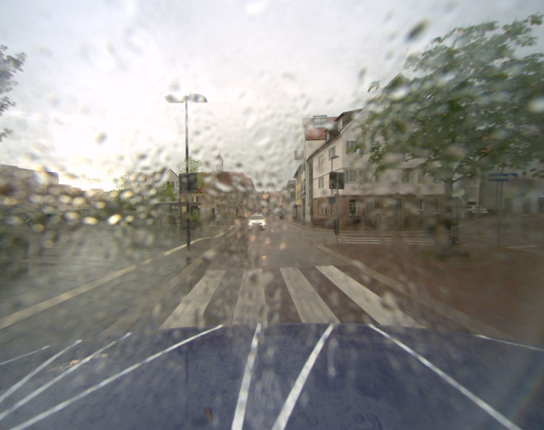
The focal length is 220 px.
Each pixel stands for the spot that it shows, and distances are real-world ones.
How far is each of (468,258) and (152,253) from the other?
10921mm

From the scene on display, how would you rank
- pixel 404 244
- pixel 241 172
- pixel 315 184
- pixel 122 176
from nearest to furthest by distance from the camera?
pixel 404 244 → pixel 315 184 → pixel 122 176 → pixel 241 172

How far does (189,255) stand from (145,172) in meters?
82.5

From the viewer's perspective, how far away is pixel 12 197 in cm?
3597

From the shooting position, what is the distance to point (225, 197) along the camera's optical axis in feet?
145

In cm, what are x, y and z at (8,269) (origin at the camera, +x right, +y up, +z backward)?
(-769, -160, -590)

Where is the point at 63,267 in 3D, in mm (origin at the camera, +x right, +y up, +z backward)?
(-6259, -1581, -6160)

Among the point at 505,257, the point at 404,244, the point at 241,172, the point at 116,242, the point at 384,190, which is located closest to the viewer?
the point at 505,257

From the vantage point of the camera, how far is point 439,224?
23.0 ft

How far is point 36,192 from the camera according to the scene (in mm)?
39147

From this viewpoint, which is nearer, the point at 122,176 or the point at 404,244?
the point at 404,244

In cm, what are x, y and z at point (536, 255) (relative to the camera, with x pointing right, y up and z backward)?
(943, -143, -830)

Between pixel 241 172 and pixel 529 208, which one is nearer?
pixel 529 208

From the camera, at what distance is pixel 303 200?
36.4m

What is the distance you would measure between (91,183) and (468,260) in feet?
195

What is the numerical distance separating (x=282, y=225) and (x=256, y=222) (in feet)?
31.6

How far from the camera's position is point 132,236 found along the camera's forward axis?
15.3m

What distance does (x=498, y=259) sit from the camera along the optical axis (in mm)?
7408

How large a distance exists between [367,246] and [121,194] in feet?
108

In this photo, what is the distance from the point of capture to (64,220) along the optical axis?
3442 centimetres

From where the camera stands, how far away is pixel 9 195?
3555 cm

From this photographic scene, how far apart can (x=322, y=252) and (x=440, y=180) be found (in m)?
4.68

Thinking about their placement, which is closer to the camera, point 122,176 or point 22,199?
point 122,176
